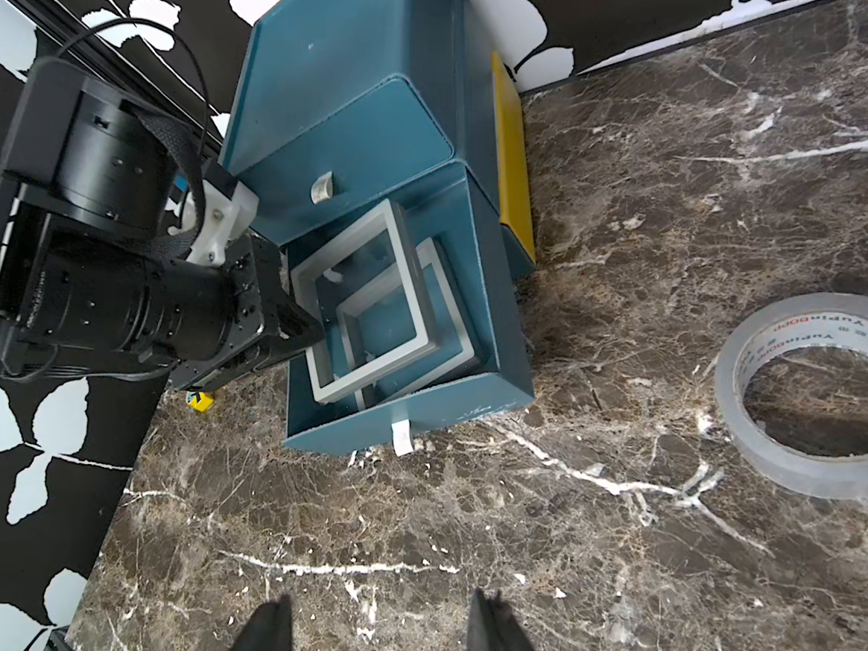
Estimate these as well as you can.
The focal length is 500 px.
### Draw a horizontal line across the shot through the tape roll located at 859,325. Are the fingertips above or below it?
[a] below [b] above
a

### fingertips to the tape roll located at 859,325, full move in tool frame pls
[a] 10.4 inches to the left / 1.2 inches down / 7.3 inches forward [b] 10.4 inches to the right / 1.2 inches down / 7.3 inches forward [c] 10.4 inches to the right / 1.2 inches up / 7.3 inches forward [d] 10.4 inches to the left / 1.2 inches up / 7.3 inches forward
b

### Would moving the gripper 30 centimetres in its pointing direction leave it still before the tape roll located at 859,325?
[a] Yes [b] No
b

